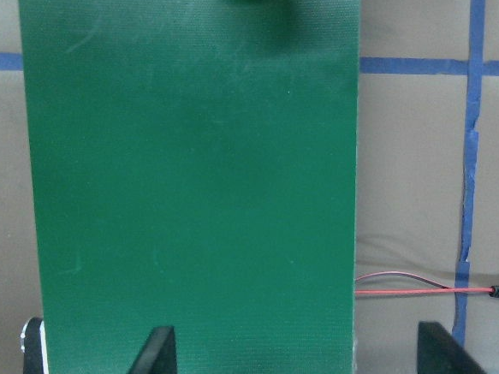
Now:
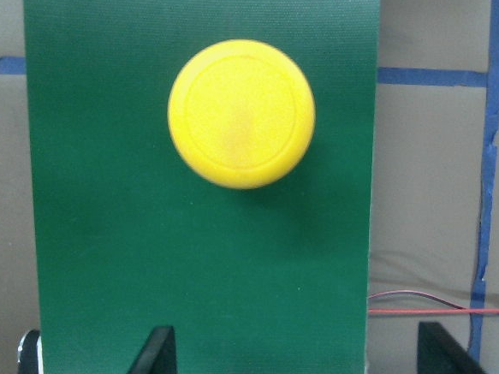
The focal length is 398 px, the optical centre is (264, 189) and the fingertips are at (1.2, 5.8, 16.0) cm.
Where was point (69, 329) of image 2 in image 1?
[72, 321]
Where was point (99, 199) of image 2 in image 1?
[96, 190]
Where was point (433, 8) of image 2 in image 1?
out of view
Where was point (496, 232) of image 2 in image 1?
[479, 215]
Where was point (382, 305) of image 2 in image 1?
[369, 286]
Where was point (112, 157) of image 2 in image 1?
[108, 149]
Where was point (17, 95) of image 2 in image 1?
[12, 90]
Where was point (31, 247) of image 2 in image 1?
[31, 238]
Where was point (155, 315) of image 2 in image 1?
[154, 307]
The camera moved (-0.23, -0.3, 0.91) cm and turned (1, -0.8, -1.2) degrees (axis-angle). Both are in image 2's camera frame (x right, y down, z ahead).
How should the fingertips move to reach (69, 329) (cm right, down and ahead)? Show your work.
In image 1: (72, 321)
Lens distortion: small
Without the rotation = (72, 321) rotated by (-1, 0.8, 1.2) degrees = (75, 324)
Disparity in x = 75 - 69 = 6 px, too small to triangulate
Depth by eye ~ 17.8 cm
Right of the camera = (x - centre x) * depth / focal length = (69 - 264) * 17.8 / 398 = -8.7 cm
Down from the camera = (y - centre y) * depth / focal length = (329 - 189) * 17.8 / 398 = 6.3 cm
From the fingertips = (right, down, depth) - fingertips = (-8.7, 6.3, 17.8) - (1.2, 5.8, 16.0) = (-9.9, 0.5, 1.8) cm
Would closing now pinch that exact spot? no
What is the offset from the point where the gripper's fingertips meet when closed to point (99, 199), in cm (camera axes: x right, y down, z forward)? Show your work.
In image 1: (96, 190)
Lens distortion: small
Without the rotation = (96, 190) rotated by (-1, 0.8, 1.2) degrees = (102, 193)
Disparity in y = 193 - 199 = -6 px, too small to triangulate
Depth by eye ~ 17.2 cm
Right of the camera = (x - centre x) * depth / focal length = (99 - 264) * 17.2 / 398 = -7.1 cm
Down from the camera = (y - centre y) * depth / focal length = (199 - 189) * 17.2 / 398 = 0.4 cm
From the fingertips = (right, down, depth) - fingertips = (-7.1, 0.4, 17.2) - (1.2, 5.8, 16.0) = (-8.3, -5.4, 1.2) cm
Would closing now pinch that exact spot? no
